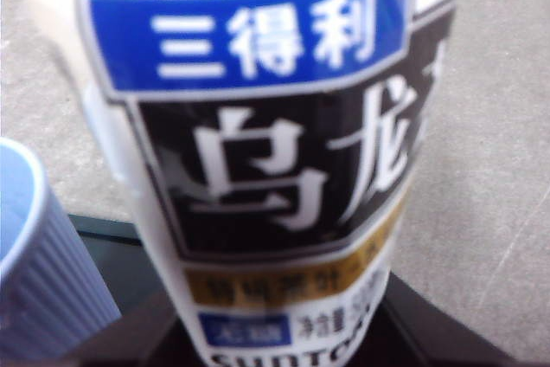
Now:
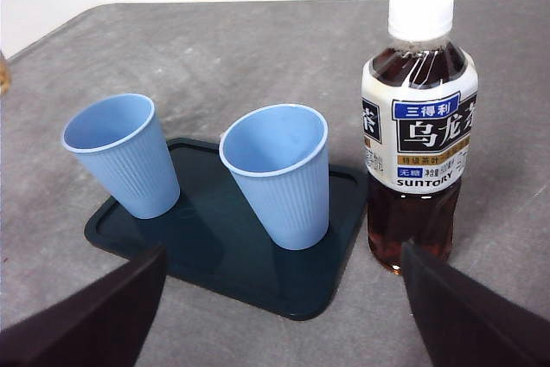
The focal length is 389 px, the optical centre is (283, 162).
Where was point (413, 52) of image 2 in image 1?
out of view
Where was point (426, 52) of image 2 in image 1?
out of view
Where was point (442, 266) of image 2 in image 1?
on the gripper
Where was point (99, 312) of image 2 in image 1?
on the gripper
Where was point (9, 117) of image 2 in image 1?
out of view
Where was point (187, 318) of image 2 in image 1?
out of view
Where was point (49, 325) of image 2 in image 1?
on the gripper
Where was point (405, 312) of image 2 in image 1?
out of view
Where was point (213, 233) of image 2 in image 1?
out of view
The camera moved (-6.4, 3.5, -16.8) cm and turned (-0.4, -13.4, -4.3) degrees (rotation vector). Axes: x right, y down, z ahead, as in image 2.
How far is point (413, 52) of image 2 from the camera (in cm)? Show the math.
In image 1: out of view, so can't triangulate
Depth by eye ≈ 19.9 cm
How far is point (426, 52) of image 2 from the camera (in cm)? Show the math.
In image 1: out of view, so can't triangulate
Depth by eye ≈ 19.8 cm
